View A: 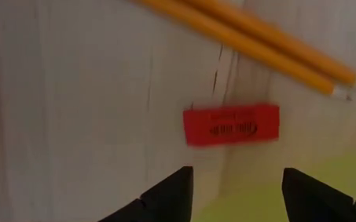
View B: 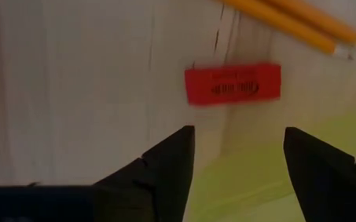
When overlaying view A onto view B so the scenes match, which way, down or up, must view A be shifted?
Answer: up
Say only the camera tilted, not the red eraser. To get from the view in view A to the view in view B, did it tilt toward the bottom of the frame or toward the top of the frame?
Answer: toward the bottom of the frame
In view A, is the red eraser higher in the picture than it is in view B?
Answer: no
